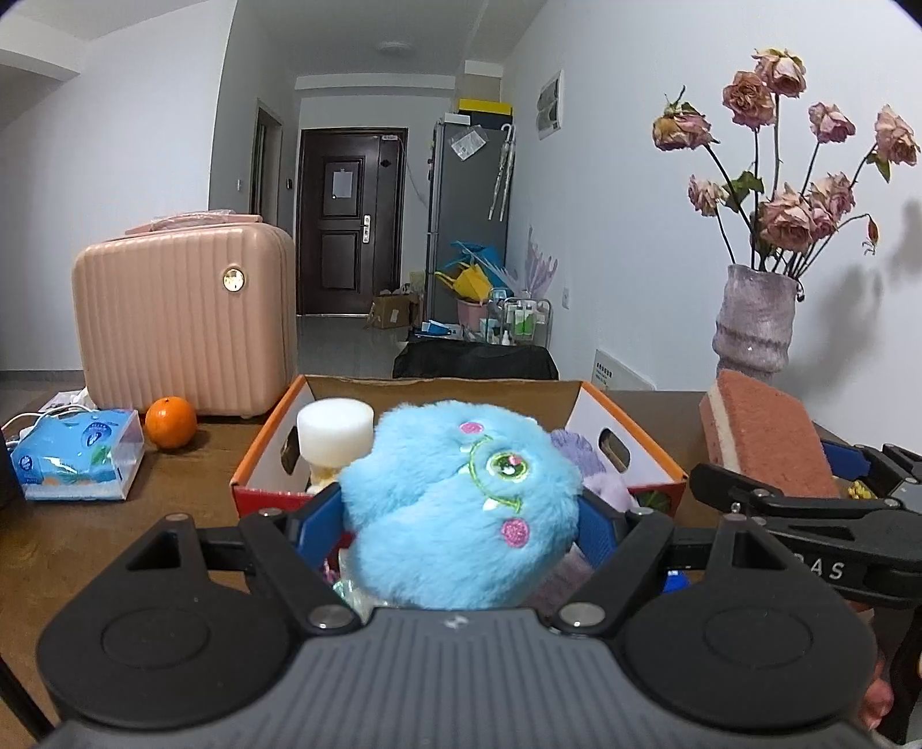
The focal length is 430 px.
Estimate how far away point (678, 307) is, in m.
1.06
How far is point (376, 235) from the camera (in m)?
4.38
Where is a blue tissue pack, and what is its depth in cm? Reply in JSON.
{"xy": [91, 458], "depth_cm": 27.6}
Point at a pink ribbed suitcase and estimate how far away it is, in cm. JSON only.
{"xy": [184, 305], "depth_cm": 41.2}
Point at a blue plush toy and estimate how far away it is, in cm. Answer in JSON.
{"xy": [462, 510], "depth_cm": 12.0}
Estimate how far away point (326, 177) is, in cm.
406.6
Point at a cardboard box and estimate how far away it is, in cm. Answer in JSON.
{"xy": [274, 474], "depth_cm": 30.5}
